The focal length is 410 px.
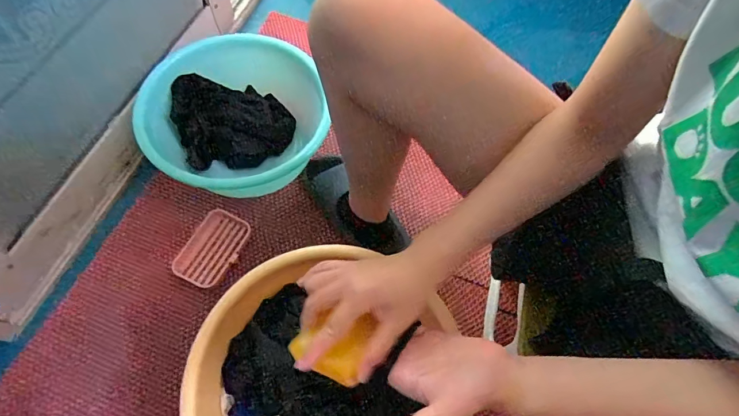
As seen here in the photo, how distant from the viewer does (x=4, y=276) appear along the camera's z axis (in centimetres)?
59.9

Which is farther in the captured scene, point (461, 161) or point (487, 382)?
point (461, 161)

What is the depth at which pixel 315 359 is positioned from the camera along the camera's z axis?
333 mm

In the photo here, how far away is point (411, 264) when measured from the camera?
0.373 m

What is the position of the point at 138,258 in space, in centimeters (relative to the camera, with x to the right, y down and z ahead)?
(-42.2, 9.2, 74.9)

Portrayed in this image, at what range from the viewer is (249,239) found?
2.420ft

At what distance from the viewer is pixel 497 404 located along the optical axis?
314 mm

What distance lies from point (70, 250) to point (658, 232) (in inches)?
31.68

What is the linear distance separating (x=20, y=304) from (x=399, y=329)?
0.620 metres

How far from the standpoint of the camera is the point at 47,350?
657 mm

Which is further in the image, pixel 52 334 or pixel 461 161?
pixel 52 334

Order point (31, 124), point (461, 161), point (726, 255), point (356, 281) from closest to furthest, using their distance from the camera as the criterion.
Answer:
point (726, 255) < point (356, 281) < point (461, 161) < point (31, 124)

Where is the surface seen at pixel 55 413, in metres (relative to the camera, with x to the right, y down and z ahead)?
(-0.500, 0.327, 0.651)

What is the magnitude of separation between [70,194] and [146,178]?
0.117 meters

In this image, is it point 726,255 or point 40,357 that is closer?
point 726,255

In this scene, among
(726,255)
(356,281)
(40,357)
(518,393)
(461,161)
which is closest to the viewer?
(726,255)

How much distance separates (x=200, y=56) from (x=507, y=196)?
2.010 ft

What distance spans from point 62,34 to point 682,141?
752 millimetres

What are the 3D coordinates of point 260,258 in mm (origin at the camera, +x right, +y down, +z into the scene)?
(-199, 93, 748)

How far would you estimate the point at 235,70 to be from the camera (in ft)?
2.559

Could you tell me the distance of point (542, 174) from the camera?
0.374 meters

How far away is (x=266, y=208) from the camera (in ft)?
2.455

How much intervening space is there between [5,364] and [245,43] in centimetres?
63.7
